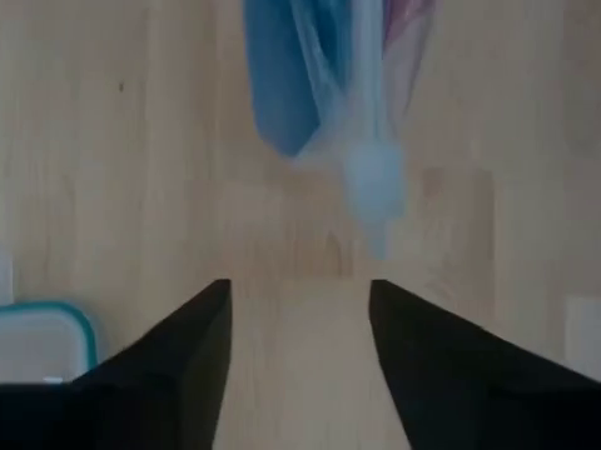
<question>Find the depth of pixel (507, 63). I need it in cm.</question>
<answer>around 27.7 cm</answer>
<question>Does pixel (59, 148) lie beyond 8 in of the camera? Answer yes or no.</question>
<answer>yes</answer>
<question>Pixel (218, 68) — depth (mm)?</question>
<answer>around 263 mm</answer>
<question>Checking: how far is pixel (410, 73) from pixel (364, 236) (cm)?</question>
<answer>around 11.2 cm</answer>
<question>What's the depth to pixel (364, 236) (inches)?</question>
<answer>around 10.4 in</answer>
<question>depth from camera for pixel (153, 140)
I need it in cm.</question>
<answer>around 25.8 cm</answer>
